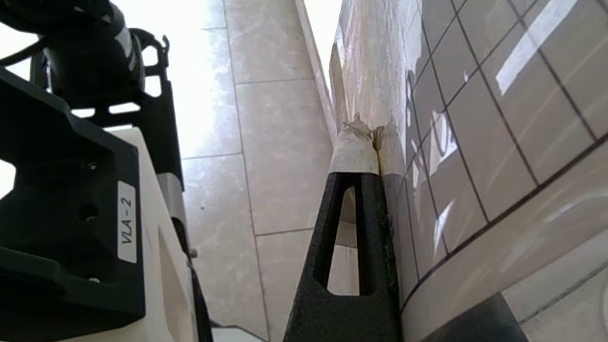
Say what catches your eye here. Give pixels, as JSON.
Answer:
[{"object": "card", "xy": [537, 76]}]

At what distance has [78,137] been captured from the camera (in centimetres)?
22.4

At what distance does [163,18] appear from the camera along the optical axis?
200.9cm

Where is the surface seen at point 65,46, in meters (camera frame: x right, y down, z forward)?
(-0.222, -0.117, 0.489)

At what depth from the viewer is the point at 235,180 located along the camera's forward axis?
159.2 cm

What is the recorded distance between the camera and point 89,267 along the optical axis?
208 mm

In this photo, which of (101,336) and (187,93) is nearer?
(101,336)

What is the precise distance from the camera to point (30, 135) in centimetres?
21.5

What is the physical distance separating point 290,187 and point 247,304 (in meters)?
0.39

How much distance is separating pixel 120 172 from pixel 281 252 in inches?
49.17

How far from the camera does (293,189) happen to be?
1.58 metres

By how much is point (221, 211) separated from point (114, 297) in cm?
134.1

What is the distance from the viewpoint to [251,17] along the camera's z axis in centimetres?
203.4

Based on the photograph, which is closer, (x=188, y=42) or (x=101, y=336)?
(x=101, y=336)

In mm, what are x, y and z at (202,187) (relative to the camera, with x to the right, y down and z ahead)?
(-304, 51, 1576)

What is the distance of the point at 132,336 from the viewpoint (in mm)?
207

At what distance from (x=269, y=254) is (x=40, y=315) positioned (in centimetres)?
128.6
